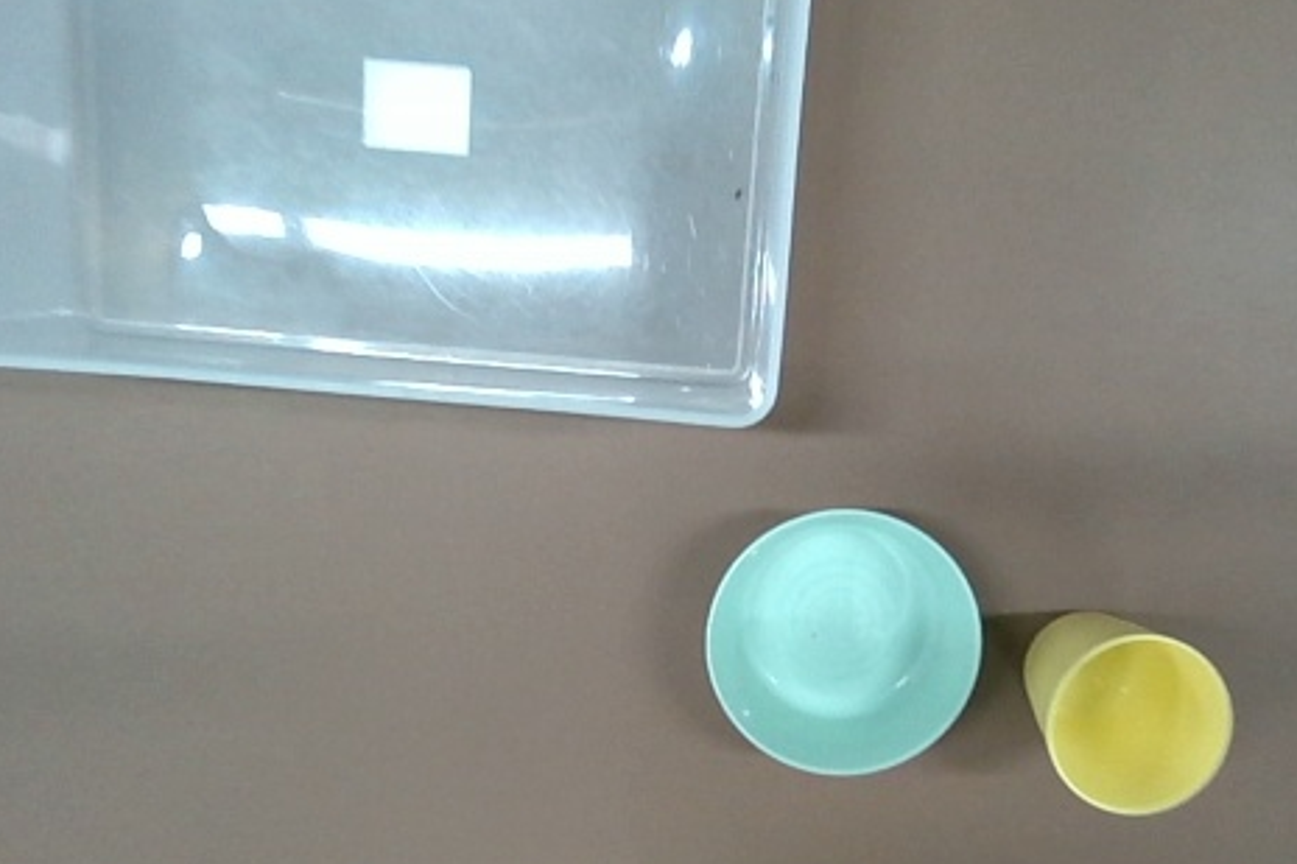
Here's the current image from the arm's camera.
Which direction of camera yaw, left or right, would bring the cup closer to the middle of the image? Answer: Right.
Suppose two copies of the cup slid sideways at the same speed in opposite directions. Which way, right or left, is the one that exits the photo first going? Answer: Right.
